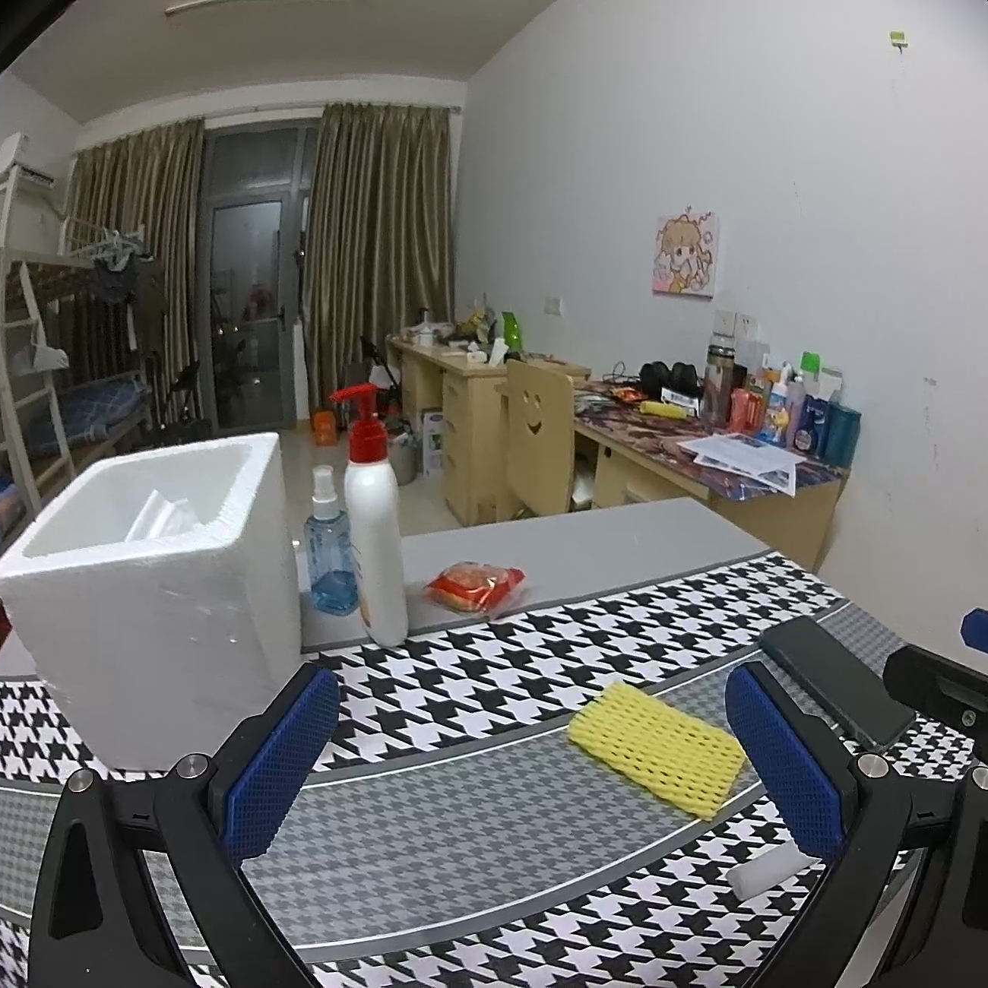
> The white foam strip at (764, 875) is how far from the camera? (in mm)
about 179 millimetres
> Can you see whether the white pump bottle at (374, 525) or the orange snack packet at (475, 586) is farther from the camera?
the orange snack packet
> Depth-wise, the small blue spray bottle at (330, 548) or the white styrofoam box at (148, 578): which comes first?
the white styrofoam box
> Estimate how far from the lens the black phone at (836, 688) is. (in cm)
about 31 centimetres
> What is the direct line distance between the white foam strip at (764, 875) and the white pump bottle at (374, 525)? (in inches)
about 13 inches
